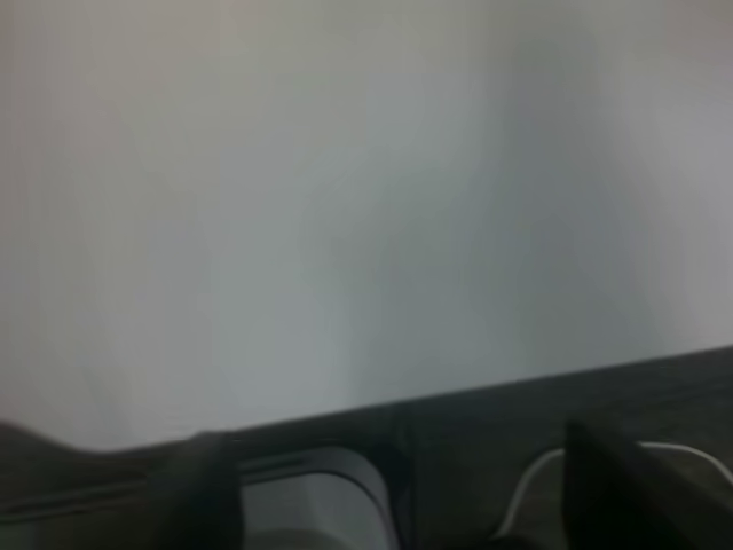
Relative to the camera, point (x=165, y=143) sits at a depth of 13.0 inches.
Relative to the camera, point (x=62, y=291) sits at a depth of 13.2 inches.
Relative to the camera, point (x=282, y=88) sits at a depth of 12.8 inches.
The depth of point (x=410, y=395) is 12.9 inches.
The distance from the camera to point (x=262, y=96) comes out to 12.8 inches.
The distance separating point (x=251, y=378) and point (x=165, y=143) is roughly 4.7 inches.
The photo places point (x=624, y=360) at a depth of 12.6 inches.
